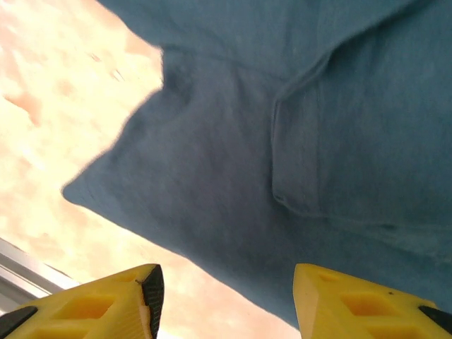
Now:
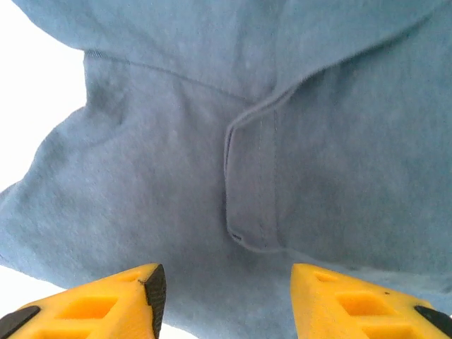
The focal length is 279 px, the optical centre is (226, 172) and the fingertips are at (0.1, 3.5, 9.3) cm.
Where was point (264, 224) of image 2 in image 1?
[306, 191]
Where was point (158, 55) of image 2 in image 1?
[219, 46]
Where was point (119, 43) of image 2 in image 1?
[189, 38]
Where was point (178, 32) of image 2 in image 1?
[236, 26]
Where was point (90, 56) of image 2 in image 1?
[167, 50]
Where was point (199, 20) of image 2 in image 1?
[254, 16]
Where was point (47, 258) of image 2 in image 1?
[126, 207]
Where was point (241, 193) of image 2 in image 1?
[285, 162]
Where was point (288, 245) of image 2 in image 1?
[329, 210]
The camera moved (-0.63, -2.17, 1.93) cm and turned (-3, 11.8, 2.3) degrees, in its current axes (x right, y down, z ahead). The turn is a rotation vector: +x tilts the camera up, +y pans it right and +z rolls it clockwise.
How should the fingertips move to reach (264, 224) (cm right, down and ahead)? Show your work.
In image 1: (306, 191)
Lens distortion: small
Without the rotation = (306, 191) rotated by (3, -11.8, -2.3) degrees = (247, 174)
Disparity in y = 174 − 224 = -50 px
Pixels from centre = 174 − 172 = 2 px
Depth = (focal length × move down − pixels from centre × move ahead) ÷ disparity = (279 × (-2.17) − 2 × 1.93) ÷ (-50) = (-605.43 − 3.86) ÷ (-50) = -609.29 ÷ (-50) = 12.2 cm
Right of the camera = (x − centre x) × depth ÷ focal length = (264 − 226) × 12.2 ÷ 279 = 1.7 cm
Down from the camera = (y − centre y) × depth ÷ focal length = (224 − 172) × 12.2 ÷ 279 = 2.3 cm
From the fingertips = (right, down, depth) − fingertips = (1.7, 2.3, 12.2) − (0.1, 3.5, 9.3) = (1.6, -1.2, 2.9) cm
Between the fingers? no
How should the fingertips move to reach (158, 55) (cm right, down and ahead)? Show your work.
In image 1: (219, 46)
Lens distortion: small
Without the rotation = (219, 46) rotated by (3, -11.8, -2.3) degrees = (154, 25)
Disparity in y = 25 − 55 = -30 px
Pixels from centre = 25 − 172 = -147 px
Depth = (focal length × move down − pixels from centre × move ahead) ÷ disparity = (279 × (-2.17) − (-147) × 1.93) ÷ (-30) = (-605.43 − (-283.71)) ÷ (-30) = -321.72 ÷ (-30) = 10.7 cm
Right of the camera = (x − centre x) × depth ÷ focal length = (158 − 226) × 10.7 ÷ 279 = -2.6 cm
Down from the camera = (y − centre y) × depth ÷ focal length = (55 − 172) × 10.7 ÷ 279 = -4.5 cm
From the fingertips = (right, down, depth) − fingertips = (-2.6, -4.5, 10.7) − (0.1, 3.5, 9.3) = (-2.7, -8.0, 1.4) cm
Between the fingers? no
